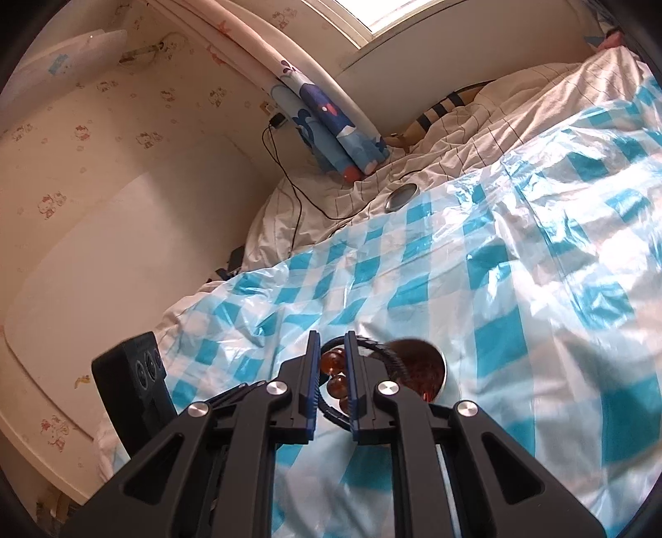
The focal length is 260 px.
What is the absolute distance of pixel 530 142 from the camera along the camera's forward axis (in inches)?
12.99

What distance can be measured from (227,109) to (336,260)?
105.5cm

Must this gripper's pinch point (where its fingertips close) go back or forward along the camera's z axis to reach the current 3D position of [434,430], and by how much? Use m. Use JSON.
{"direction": "back", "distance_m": 0.065}

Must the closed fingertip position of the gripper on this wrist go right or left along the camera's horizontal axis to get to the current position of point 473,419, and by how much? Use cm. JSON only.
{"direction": "right", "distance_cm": 4.2}

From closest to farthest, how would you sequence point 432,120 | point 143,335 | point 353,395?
point 353,395 < point 143,335 < point 432,120

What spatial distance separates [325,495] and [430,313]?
9.09 inches

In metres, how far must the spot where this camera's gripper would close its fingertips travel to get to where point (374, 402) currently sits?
0.056

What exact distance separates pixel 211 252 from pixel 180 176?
1.233ft

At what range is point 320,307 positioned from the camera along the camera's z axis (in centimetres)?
49.8

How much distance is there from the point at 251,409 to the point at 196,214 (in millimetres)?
1016

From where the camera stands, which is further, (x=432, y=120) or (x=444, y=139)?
(x=432, y=120)

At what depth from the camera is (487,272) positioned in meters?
0.263

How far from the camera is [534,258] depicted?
217mm

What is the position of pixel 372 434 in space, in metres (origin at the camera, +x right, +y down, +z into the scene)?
(0.012, 0.045, 0.063)

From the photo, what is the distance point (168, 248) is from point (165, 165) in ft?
1.283

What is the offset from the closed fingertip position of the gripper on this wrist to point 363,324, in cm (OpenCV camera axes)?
(4.1, 2.6, 20.8)

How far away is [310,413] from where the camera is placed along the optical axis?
2.77 inches

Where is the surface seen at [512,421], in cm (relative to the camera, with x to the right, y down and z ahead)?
(13.1, 10.4, 12.8)

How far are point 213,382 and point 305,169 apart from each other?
2.592 feet

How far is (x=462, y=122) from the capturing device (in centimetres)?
57.5

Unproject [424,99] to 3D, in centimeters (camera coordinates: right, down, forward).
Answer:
(33.5, -64.9, 71.9)

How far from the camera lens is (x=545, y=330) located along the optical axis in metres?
0.148

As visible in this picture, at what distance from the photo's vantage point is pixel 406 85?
0.705m

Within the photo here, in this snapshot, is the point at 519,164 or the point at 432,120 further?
the point at 432,120

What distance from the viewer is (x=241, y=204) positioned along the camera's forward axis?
1061 millimetres

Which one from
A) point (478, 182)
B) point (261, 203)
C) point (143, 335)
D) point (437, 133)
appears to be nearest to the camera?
point (143, 335)

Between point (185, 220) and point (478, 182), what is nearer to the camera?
point (478, 182)
